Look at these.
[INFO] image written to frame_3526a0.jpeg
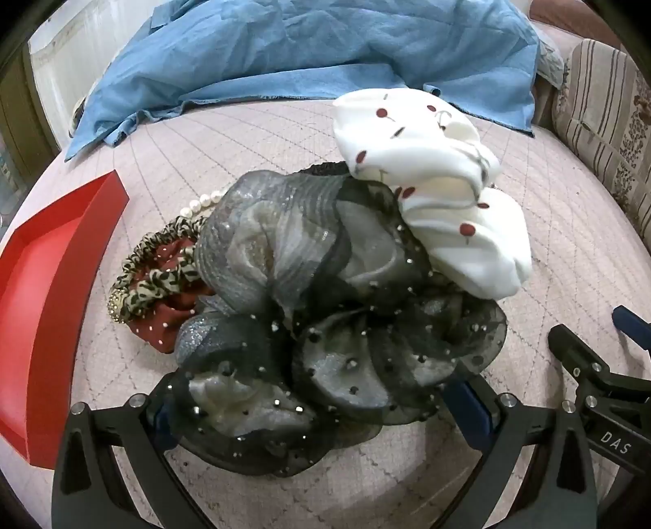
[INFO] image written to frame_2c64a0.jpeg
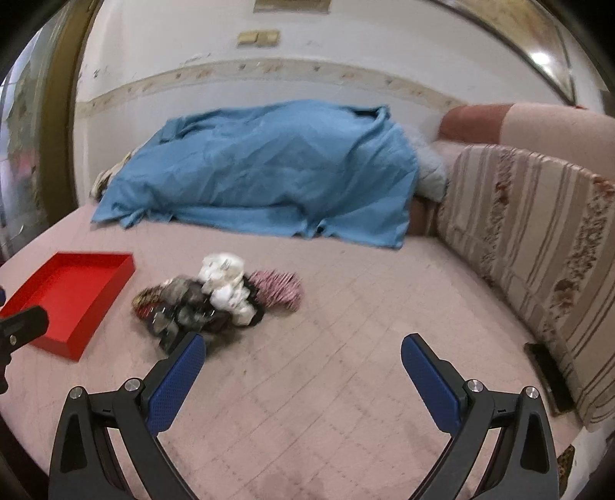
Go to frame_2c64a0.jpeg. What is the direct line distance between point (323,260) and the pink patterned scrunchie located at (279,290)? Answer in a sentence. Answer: The straight-line distance between point (323,260) and the pink patterned scrunchie located at (279,290) is 17.4 cm.
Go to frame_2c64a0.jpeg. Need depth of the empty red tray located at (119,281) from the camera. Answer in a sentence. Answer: The depth at the empty red tray located at (119,281) is 30.6 cm.
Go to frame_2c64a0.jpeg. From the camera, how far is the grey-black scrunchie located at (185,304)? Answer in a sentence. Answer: From the look of it, the grey-black scrunchie located at (185,304) is 23.2 cm from the camera.
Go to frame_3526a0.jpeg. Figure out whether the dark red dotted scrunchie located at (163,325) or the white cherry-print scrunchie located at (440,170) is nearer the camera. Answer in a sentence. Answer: Between the white cherry-print scrunchie located at (440,170) and the dark red dotted scrunchie located at (163,325), the one more in the foreground is the white cherry-print scrunchie.
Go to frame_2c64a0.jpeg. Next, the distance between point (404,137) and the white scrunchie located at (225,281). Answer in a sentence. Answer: Point (404,137) and the white scrunchie located at (225,281) sit about 67.5 cm from each other.
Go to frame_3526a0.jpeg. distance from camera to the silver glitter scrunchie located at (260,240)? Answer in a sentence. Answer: Looking through the camera, the silver glitter scrunchie located at (260,240) is about 5.6 cm away.
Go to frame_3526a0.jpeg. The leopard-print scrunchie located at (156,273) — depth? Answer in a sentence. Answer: From where the picture was taken, the leopard-print scrunchie located at (156,273) is about 7.3 cm away.
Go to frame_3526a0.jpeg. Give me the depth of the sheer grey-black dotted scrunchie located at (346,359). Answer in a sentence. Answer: Seen from the camera, the sheer grey-black dotted scrunchie located at (346,359) lies at a depth of 5.1 cm.
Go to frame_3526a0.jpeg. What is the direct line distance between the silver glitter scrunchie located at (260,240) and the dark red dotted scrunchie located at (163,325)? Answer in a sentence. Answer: The estimated distance from the dark red dotted scrunchie located at (163,325) to the silver glitter scrunchie located at (260,240) is 5.0 cm.
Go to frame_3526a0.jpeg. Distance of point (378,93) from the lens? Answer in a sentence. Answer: The depth of point (378,93) is 6.3 cm.
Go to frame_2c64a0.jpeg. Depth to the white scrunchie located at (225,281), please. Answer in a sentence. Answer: Looking through the camera, the white scrunchie located at (225,281) is about 24.9 cm away.
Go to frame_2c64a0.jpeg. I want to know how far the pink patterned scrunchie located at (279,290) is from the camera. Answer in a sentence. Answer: The distance between the lens and the pink patterned scrunchie located at (279,290) is 33.0 cm.
